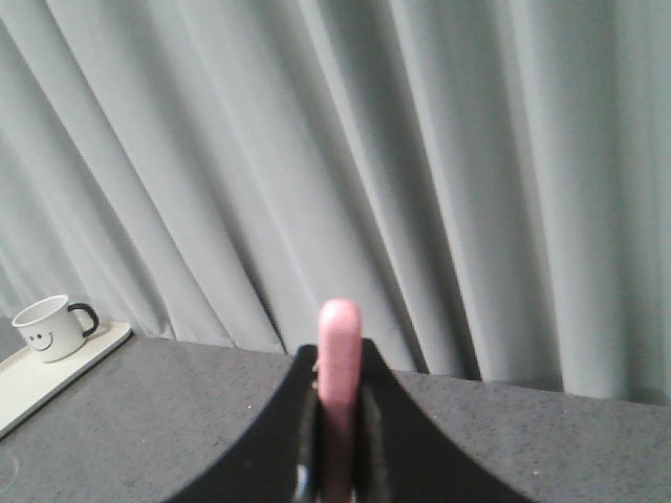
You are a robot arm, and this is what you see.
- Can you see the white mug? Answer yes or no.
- Yes.
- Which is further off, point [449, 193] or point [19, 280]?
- Point [19, 280].
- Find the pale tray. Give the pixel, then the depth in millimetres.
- [73, 367], 854 millimeters
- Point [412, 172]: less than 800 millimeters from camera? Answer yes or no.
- Yes.
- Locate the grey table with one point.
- [158, 420]
